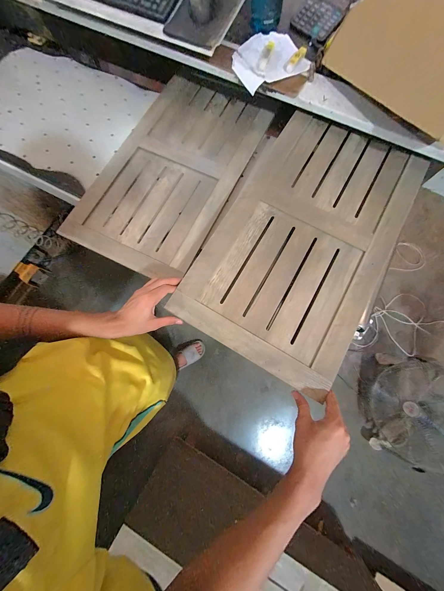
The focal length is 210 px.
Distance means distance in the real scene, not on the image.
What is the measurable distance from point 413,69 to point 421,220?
151.4 centimetres

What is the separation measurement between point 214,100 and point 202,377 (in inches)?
56.52

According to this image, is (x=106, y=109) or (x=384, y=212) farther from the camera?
(x=106, y=109)

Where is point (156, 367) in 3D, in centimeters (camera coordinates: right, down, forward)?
(-17.3, 19.2, 54.5)

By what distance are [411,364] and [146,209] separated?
5.465 ft

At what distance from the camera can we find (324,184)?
0.536 meters

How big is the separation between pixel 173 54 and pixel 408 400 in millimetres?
1834

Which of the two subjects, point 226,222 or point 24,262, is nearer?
point 226,222

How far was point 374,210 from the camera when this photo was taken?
1.698 feet

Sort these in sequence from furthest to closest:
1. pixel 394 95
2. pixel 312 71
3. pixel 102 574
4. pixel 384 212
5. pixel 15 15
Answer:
pixel 15 15 → pixel 394 95 → pixel 312 71 → pixel 384 212 → pixel 102 574

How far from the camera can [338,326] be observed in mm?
444

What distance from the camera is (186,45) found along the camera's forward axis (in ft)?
1.853

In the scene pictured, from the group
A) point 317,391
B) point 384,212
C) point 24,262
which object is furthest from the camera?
point 24,262

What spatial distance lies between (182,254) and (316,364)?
41.9 cm

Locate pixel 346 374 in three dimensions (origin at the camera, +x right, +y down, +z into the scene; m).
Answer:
(0.873, 0.554, 1.448)

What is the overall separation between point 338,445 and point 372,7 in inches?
40.47

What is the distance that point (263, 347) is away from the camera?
44.0 cm

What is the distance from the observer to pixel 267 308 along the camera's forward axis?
1.523 feet

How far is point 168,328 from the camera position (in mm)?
1512

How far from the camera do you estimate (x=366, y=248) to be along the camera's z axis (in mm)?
491

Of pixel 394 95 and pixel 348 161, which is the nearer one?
pixel 348 161

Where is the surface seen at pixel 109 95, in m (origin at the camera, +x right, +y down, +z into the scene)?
(-0.401, -0.712, 0.731)

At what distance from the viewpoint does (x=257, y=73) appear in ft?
1.858
